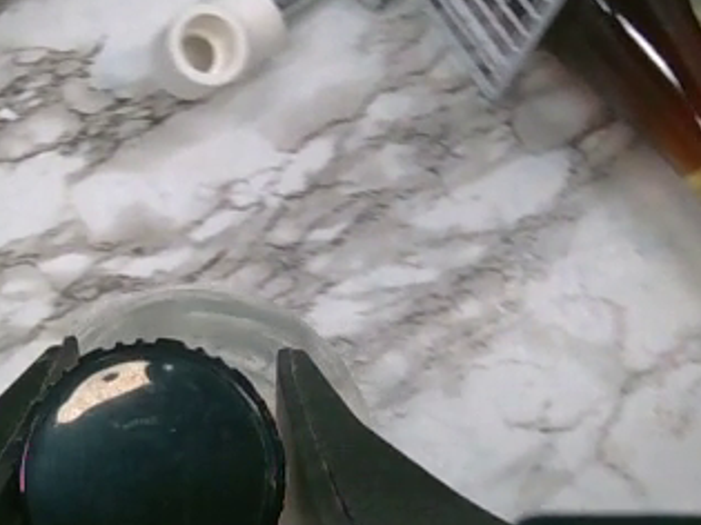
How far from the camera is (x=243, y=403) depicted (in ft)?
0.303

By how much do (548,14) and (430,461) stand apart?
179 millimetres

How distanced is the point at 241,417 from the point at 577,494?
0.304 m

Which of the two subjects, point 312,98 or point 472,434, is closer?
point 472,434

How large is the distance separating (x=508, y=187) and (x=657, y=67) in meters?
0.076

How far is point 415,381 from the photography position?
14.59 inches

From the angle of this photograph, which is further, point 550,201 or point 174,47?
point 550,201

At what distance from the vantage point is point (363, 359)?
1.215ft

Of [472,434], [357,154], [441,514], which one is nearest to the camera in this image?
[441,514]

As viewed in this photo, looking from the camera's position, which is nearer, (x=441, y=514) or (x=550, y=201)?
(x=441, y=514)

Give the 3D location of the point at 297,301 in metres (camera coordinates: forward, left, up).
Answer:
(0.373, 0.024, -0.017)

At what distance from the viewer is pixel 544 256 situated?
0.391m

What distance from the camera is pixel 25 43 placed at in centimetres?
39.1

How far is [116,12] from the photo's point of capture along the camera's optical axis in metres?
0.400

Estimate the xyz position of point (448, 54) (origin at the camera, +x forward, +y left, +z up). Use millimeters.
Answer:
(412, -44, 96)

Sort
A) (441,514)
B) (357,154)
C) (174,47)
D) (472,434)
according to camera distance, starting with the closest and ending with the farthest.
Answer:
(441,514) → (174,47) → (472,434) → (357,154)

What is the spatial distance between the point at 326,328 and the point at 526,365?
8.4 centimetres

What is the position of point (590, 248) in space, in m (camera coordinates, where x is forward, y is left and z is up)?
(0.394, -0.102, 0.006)

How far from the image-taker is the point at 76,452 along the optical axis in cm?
8.4

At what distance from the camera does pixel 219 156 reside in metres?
0.387

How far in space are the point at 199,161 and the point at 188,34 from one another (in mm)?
61

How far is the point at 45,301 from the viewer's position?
0.361m

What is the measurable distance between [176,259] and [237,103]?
0.256ft
